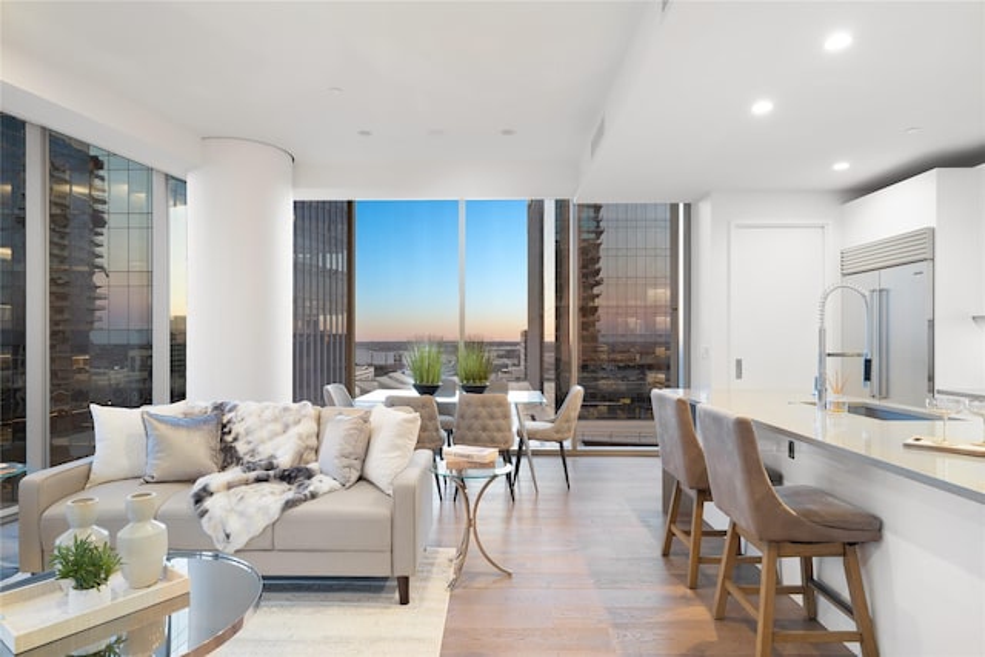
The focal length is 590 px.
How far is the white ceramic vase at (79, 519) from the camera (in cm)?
173.7
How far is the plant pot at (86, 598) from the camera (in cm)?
162.9
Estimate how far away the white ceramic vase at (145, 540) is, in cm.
175.3
